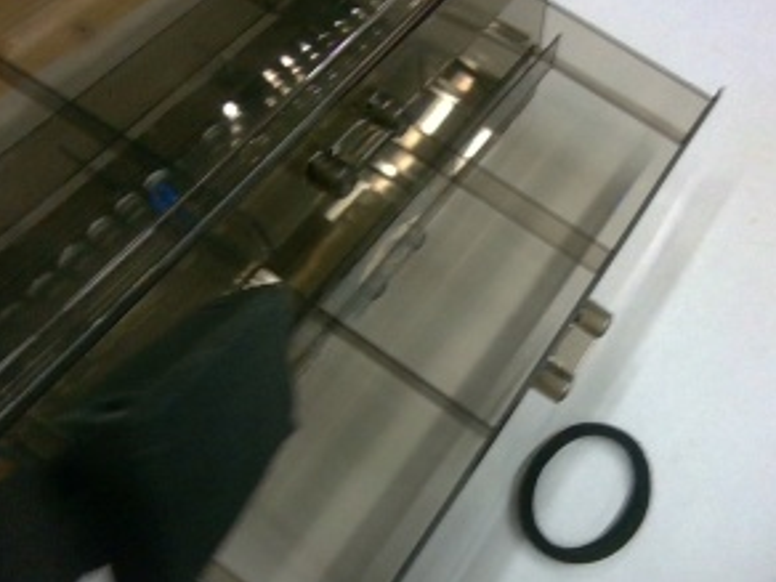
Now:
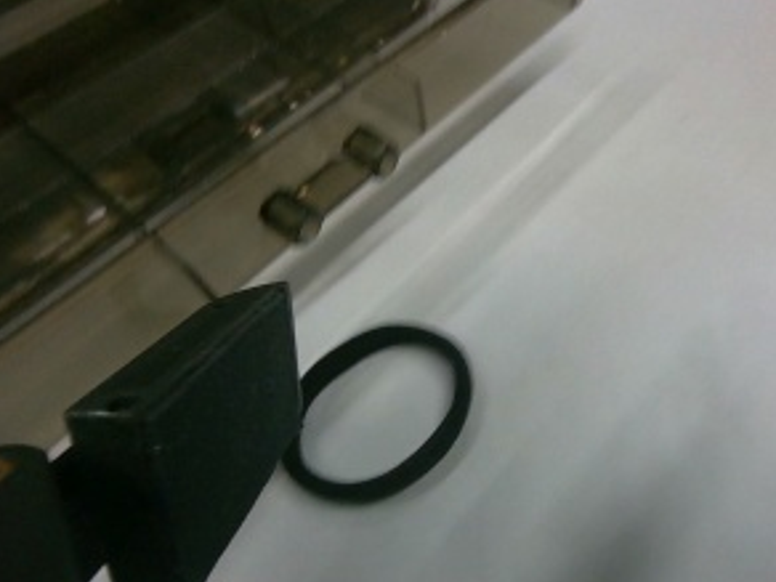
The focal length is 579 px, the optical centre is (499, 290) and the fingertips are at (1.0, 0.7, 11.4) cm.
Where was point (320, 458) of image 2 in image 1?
[549, 527]
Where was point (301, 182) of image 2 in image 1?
[545, 351]
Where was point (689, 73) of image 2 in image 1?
[752, 175]
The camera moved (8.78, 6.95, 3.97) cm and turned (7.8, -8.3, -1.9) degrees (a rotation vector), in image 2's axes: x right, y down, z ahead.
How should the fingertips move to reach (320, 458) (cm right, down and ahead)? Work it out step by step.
Same point in image 1: (549, 527)
Lens distortion: small
Corrected for the turn = (549, 527) rotated by (-7.8, 8.3, 1.9) degrees = (632, 635)
Parallax in x = 632 - 320 = 312 px
Pixels from centre = 632 - 499 = 133 px
Depth = (focal length · move right - pixels from centre · move ahead) / parallax = (579 · 8.78 - 133 · 3.97) / 312 = (5083.62 - 528.01) / 312 = 4555.61 / 312 = 14.6 cm
Right of the camera = (x - centre x) · depth / focal length = (320 - 499) · 14.6 / 579 = -4.5 cm
Down from the camera = (y - centre y) · depth / focal length = (458 - 290) · 14.6 / 579 = 4.2 cm
From the fingertips = (right, down, depth) - fingertips = (-4.5, 4.2, 14.6) - (1.0, 0.7, 11.4) = (-5.5, 3.5, 3.2) cm
Between the fingers? no
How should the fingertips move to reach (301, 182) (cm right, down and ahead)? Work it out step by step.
Same point in image 1: (545, 351)
Lens distortion: small
Corrected for the turn = (545, 351) rotated by (-7.8, 8.3, 1.9) degrees = (630, 438)
Parallax in x = 630 - 301 = 329 px
Pixels from centre = 630 - 499 = 131 px
Depth = (focal length · move right - pixels from centre · move ahead) / parallax = (579 · 8.78 - 131 · 3.97) / 329 = (5083.62 - 520.07) / 329 = 4563.55 / 329 = 13.9 cm
Right of the camera = (x - centre x) · depth / focal length = (301 - 499) · 13.9 / 579 = -4.8 cm
Down from the camera = (y - centre y) · depth / focal length = (182 - 290) · 13.9 / 579 = -2.6 cm
From the fingertips = (right, down, depth) - fingertips = (-4.8, -2.6, 13.9) - (1.0, 0.7, 11.4) = (-5.8, -3.3, 2.5) cm
Between the fingers? no
